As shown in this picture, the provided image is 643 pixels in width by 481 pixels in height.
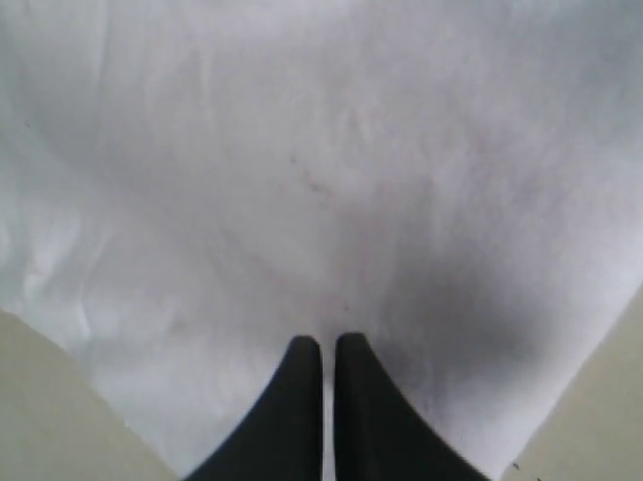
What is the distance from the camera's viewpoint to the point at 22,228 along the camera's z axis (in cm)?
26.9

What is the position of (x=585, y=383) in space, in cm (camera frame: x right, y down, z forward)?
(6.6, 3.6, 14.4)

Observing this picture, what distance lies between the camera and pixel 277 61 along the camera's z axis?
17.6 centimetres

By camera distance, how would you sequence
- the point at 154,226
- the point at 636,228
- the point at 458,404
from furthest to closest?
the point at 154,226 → the point at 458,404 → the point at 636,228

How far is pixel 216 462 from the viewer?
0.242 ft

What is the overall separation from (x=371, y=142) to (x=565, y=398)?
0.281 ft

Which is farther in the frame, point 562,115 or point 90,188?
point 90,188

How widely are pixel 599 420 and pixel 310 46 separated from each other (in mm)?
128

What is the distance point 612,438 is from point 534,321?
0.033 meters

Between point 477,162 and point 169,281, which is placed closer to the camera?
point 477,162

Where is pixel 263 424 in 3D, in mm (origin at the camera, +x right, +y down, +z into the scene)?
(-8, 27, 84)

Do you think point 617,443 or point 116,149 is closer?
point 617,443

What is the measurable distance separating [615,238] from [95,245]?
197 millimetres

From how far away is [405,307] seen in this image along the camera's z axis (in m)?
0.168

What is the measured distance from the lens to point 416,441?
0.079 metres

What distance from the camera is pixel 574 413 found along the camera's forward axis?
14.7 centimetres

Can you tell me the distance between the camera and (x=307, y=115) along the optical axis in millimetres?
174

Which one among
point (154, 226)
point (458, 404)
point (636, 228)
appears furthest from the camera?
point (154, 226)

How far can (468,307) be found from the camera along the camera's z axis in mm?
157

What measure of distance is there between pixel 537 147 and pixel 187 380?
0.157 metres

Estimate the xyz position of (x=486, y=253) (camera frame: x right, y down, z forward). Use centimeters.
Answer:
(4.4, 0.4, 15.1)

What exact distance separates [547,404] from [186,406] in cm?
13.9

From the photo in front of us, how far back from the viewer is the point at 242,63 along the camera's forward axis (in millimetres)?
184
